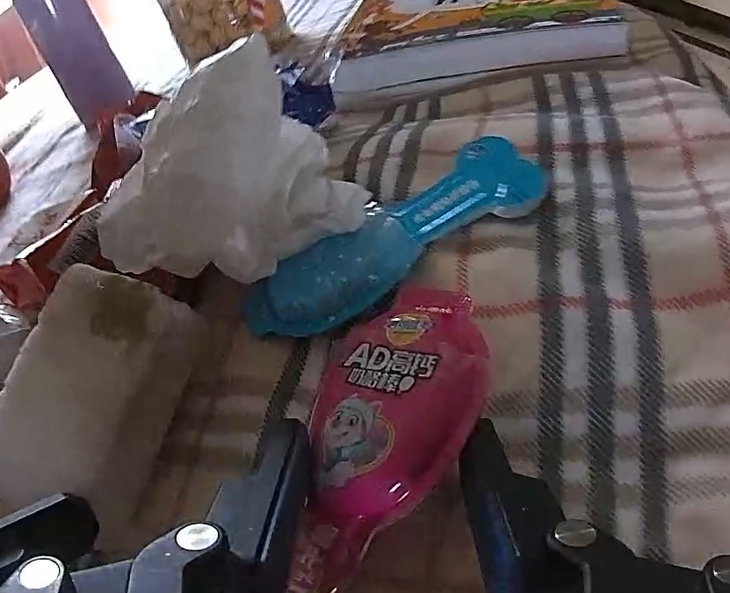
**Question:** How far off is the spot at pixel (620,220) from whoever took this picture?
**Answer:** around 14.9 cm

**Question:** Q: distance between the spot at pixel (712,409) and the spot at pixel (620,220)?
**Answer:** around 6.4 cm

**Question:** Can you measure the spot at pixel (105,228) to the spot at pixel (592,227)?
**Answer:** around 15.6 cm

**Question:** Next, the distance between the spot at pixel (576,74) and the spot at pixel (473,592).
**Answer:** around 21.4 cm

